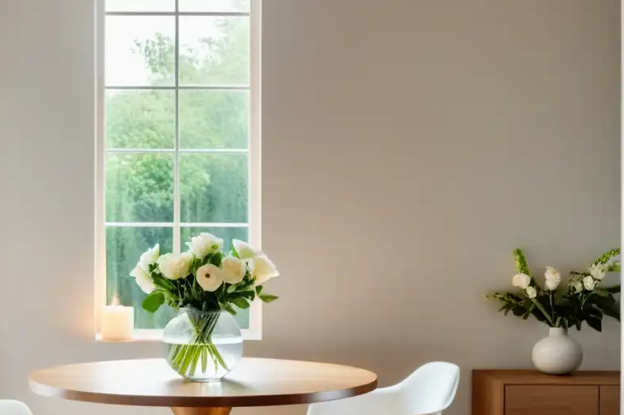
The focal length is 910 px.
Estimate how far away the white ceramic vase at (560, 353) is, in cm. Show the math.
Edges: (531, 351), (582, 351)
Physical size ≈ 20.8 cm
Size in pixels = 582 - 531 = 51 px
Distance from the camera = focal length × physical size / size in pixels = 910 × 20.8 / 51 = 371.1 cm
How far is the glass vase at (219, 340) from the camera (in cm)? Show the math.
Edges: (162, 340), (243, 340)
Physical size ≈ 25.9 cm
Size in pixels = 243 - 162 = 81 px
Distance from the camera = focal length × physical size / size in pixels = 910 × 25.9 / 81 = 291.0 cm
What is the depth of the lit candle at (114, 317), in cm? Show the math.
Edges: (115, 294), (115, 341)
Physical size ≈ 20.5 cm
Size in pixels = 341 - 294 = 47 px
Distance from the camera = focal length × physical size / size in pixels = 910 × 20.5 / 47 = 396.9 cm
